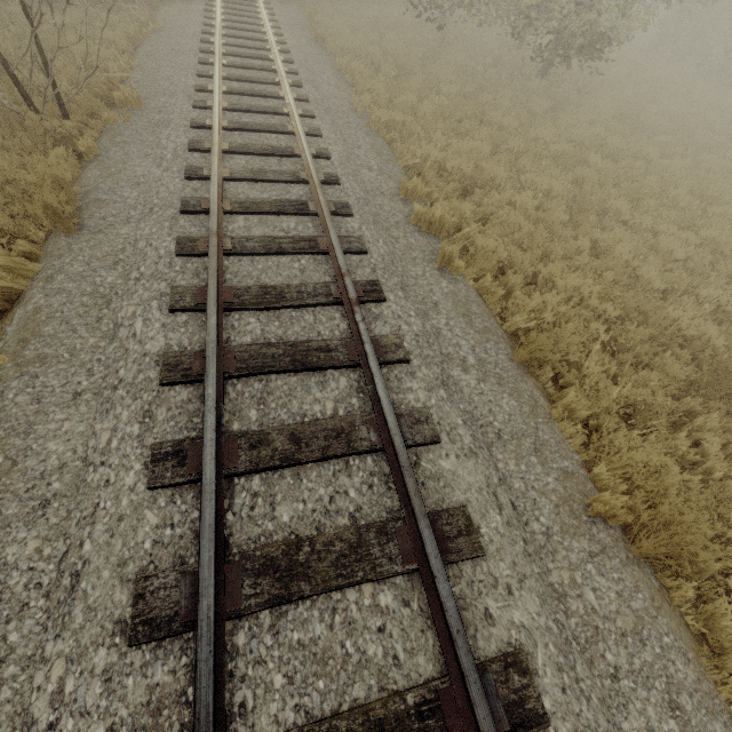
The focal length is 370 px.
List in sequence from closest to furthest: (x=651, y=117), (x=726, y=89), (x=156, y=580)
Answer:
(x=156, y=580)
(x=651, y=117)
(x=726, y=89)

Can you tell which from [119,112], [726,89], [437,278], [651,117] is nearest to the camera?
[437,278]

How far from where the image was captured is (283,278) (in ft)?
15.2

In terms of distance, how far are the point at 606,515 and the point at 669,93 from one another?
24416mm

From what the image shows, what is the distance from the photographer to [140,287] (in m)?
4.24

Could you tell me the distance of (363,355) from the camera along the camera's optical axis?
3.93m

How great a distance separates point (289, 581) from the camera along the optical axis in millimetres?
2570

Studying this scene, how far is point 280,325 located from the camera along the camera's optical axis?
413 cm

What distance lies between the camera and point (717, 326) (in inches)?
240

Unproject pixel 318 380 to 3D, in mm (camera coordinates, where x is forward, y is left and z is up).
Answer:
(3746, 486, -146)

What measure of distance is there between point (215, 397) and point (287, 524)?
1.23m

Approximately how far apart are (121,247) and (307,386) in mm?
3306

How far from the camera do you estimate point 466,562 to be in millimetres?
2873

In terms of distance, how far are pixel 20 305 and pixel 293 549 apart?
13.8ft

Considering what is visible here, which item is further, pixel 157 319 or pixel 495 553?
pixel 157 319

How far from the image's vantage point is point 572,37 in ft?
37.6

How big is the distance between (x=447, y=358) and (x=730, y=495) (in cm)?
325

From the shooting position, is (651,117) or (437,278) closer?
(437,278)

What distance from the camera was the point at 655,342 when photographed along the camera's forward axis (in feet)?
18.0

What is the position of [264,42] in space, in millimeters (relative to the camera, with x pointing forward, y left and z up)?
(11320, 3131, 9994)

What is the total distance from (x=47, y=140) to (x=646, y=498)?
1023 cm

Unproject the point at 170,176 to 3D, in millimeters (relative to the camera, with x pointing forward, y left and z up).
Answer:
(5754, 3066, 2976)
